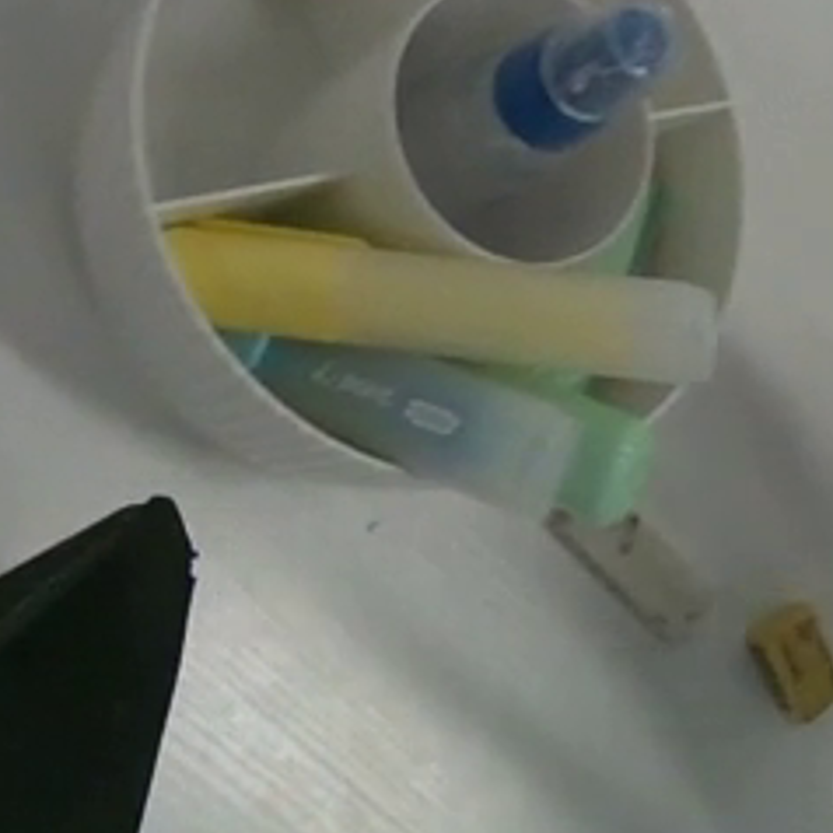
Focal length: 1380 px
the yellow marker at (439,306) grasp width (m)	0.019
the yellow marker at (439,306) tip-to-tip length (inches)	4.3
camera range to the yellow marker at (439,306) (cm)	26.8
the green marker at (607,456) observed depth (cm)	27.5
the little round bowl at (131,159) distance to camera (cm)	26.1
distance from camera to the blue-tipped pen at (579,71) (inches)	9.9
